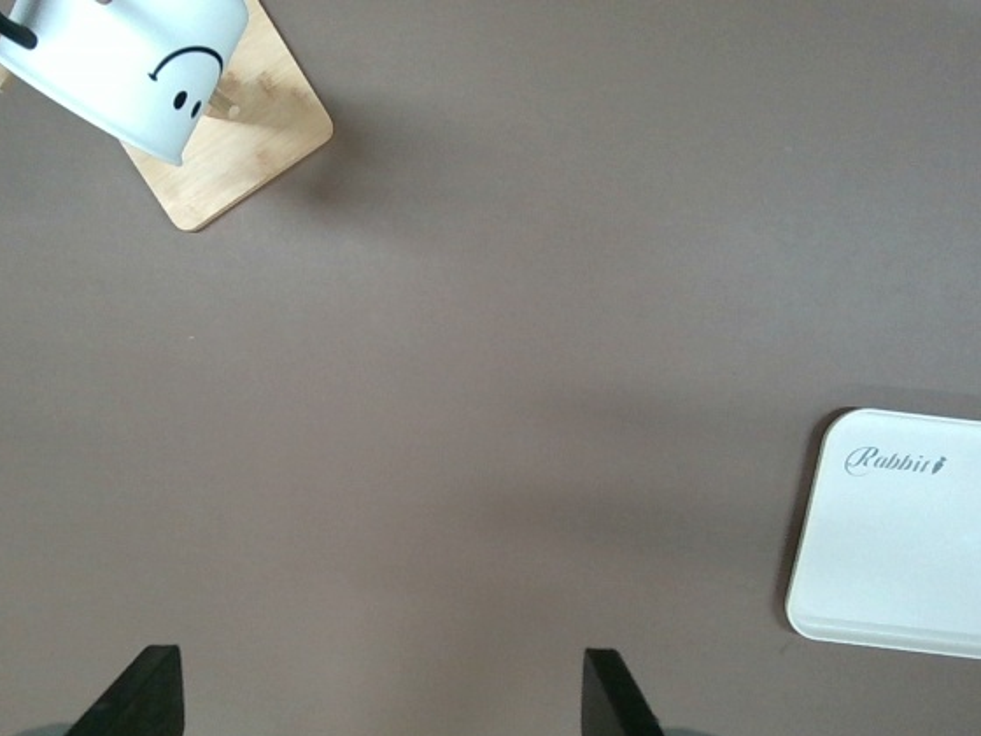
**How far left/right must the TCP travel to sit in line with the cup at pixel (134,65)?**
Best guess: 5 inches to the left.

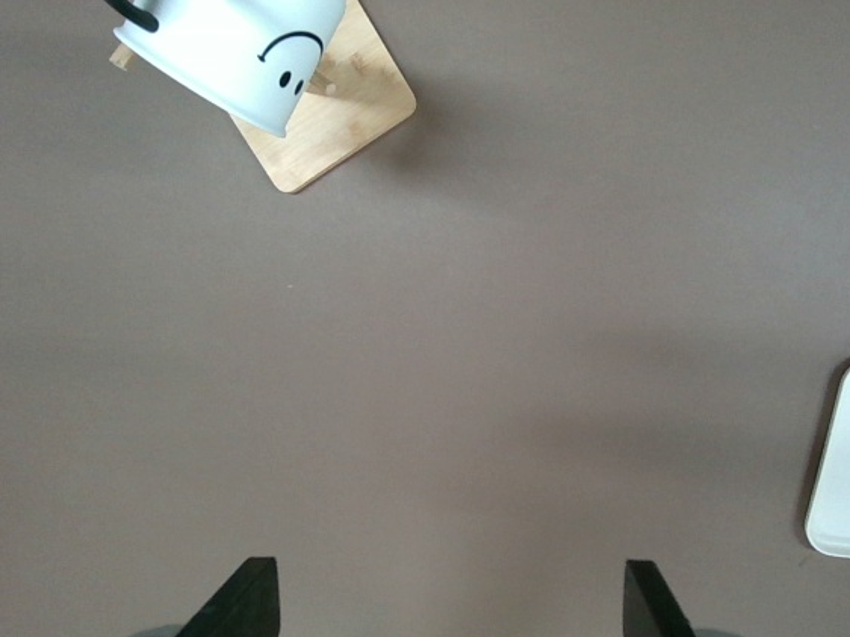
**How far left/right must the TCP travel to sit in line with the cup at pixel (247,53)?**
Best guess: 4 inches to the left.

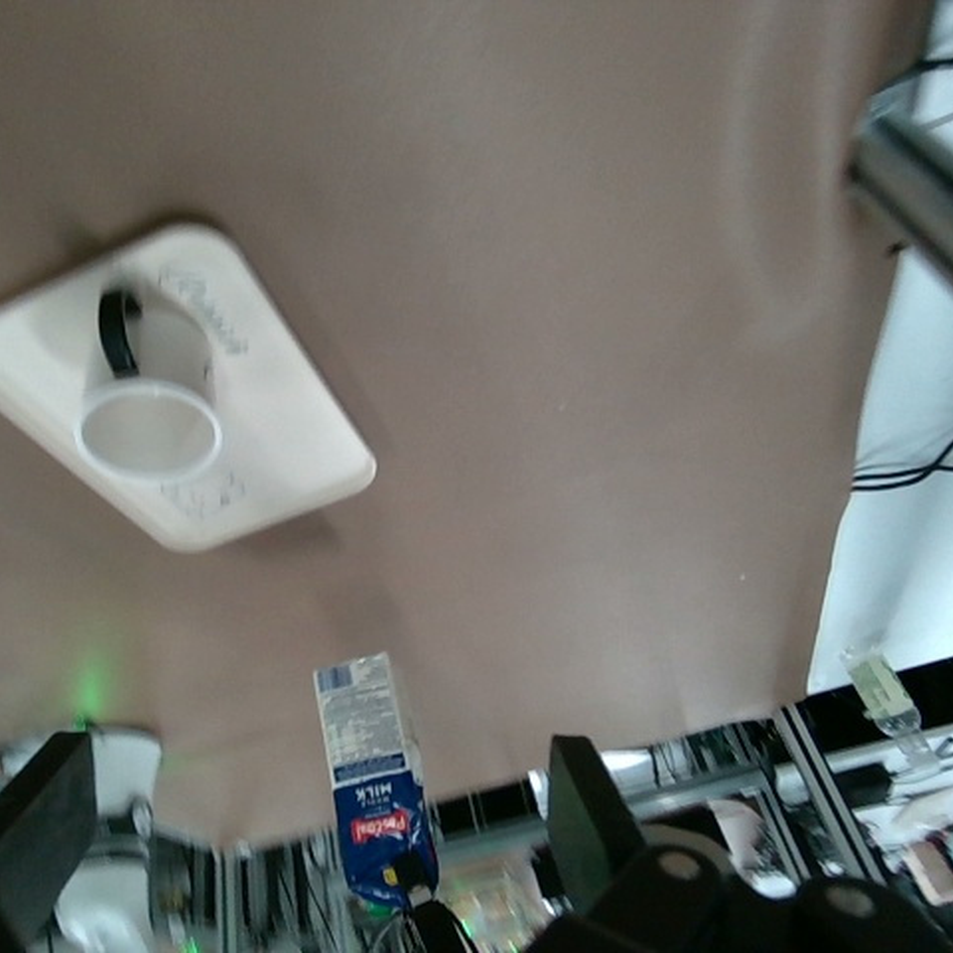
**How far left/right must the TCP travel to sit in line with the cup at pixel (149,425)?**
Best guess: 6 inches to the left.

